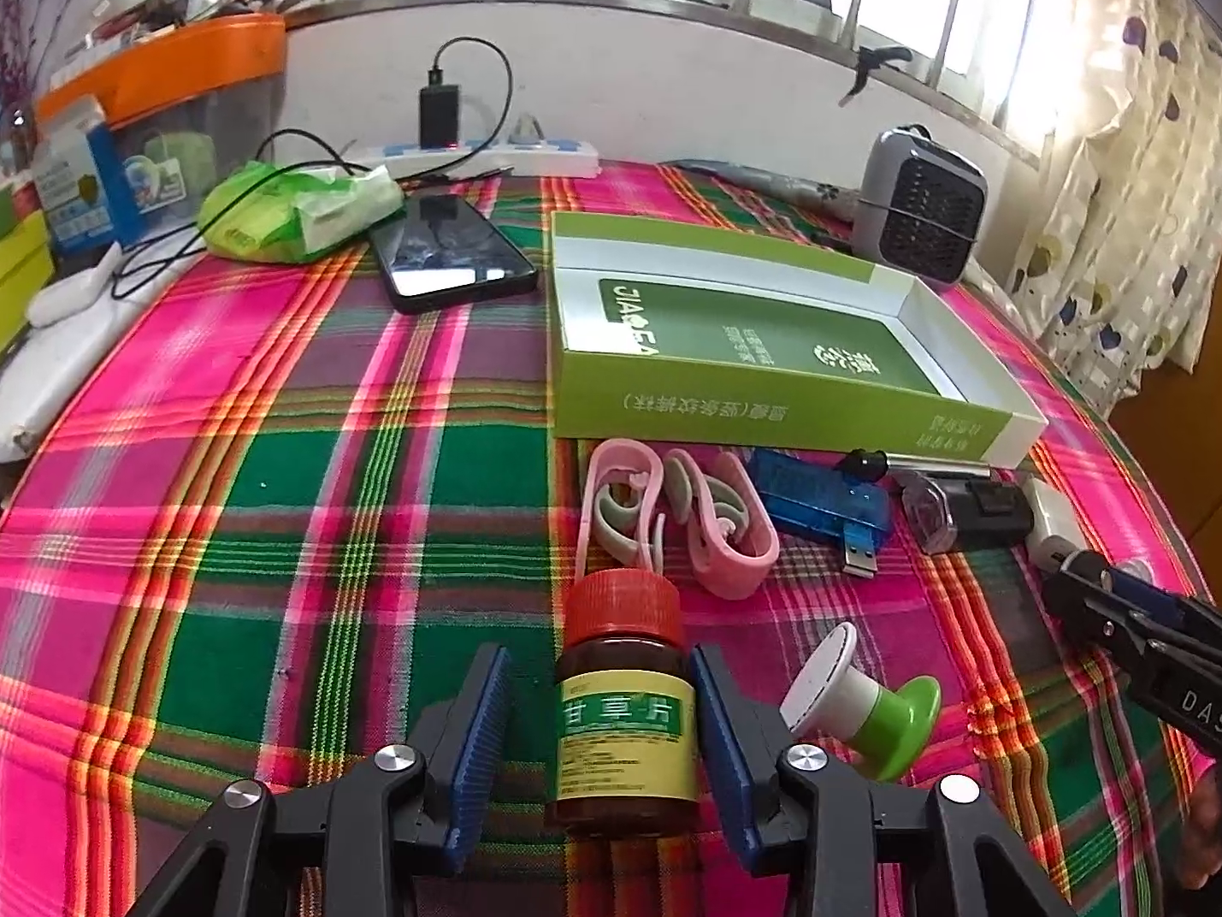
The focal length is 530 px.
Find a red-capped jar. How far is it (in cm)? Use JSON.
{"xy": [628, 706], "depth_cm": 9.4}
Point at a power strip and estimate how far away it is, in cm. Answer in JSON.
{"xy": [546, 157], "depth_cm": 40.2}
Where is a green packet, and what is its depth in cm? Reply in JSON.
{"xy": [299, 215], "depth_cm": 22.7}
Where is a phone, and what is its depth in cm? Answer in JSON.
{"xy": [442, 253], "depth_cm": 25.5}
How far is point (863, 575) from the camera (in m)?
0.15
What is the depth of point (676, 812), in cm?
8.5
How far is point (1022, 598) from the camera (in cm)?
16.1
